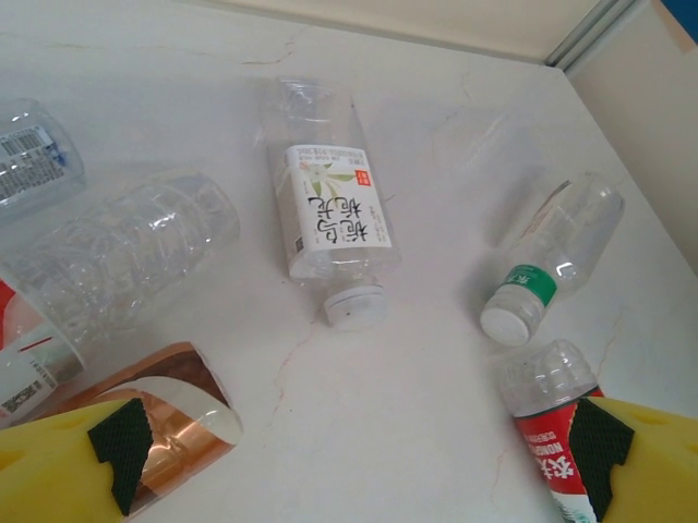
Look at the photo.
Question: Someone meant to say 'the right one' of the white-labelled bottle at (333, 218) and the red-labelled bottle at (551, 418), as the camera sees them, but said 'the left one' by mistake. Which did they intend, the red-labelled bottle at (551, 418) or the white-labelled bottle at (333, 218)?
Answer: The red-labelled bottle

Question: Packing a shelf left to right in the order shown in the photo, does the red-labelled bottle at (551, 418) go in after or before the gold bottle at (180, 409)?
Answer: After

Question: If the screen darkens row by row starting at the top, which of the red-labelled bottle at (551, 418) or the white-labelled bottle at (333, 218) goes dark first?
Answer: The white-labelled bottle

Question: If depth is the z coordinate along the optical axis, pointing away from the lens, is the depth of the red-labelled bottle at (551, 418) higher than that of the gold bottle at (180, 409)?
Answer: Yes

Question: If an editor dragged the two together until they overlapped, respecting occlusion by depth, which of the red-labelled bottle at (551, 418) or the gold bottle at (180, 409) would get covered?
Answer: The red-labelled bottle

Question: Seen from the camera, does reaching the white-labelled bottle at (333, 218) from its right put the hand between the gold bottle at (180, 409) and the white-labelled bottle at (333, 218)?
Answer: No

